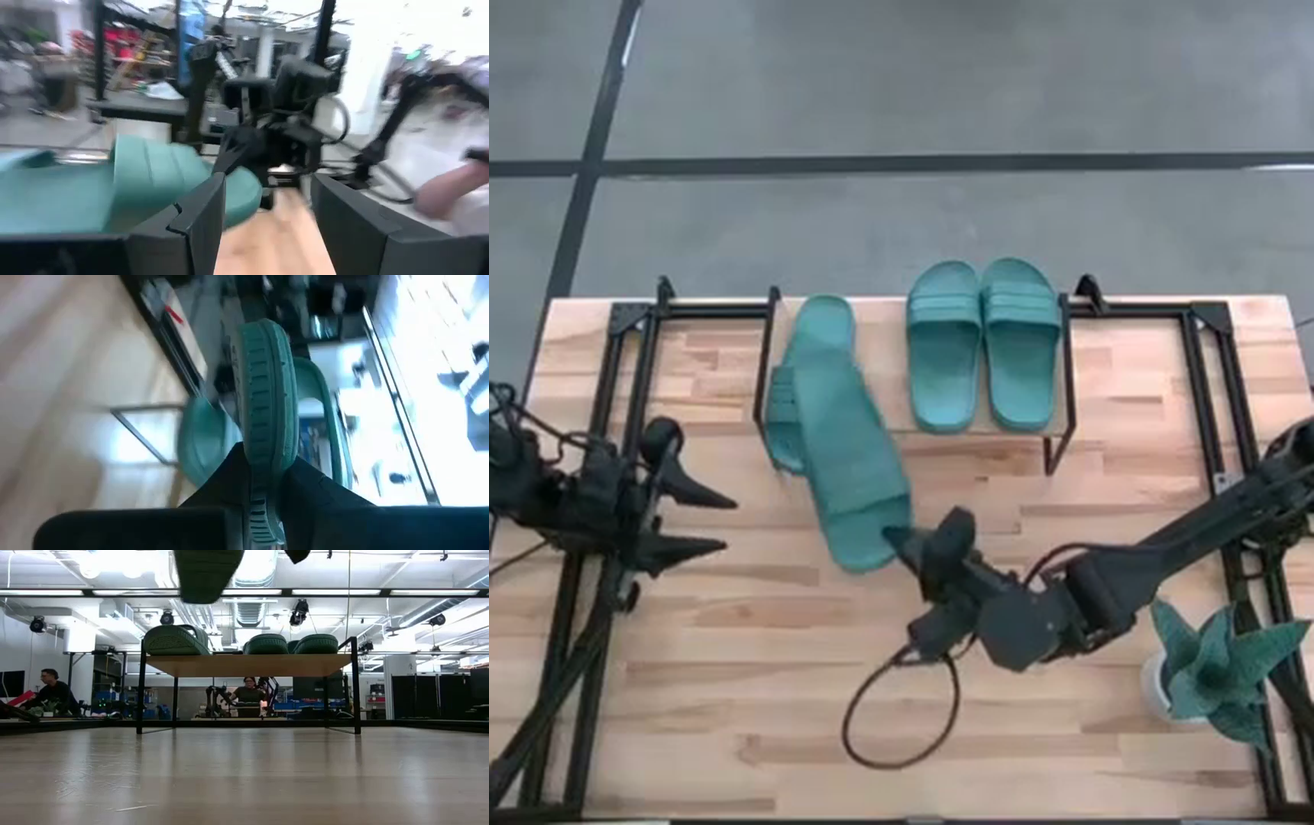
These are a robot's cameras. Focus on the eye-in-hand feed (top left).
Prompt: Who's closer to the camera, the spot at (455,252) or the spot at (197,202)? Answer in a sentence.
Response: The spot at (455,252) is nearer.

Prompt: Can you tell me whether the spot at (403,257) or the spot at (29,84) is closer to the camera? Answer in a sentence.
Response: The spot at (403,257) is in front.

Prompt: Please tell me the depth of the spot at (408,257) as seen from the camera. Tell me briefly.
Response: Depth: 5.2 centimeters.

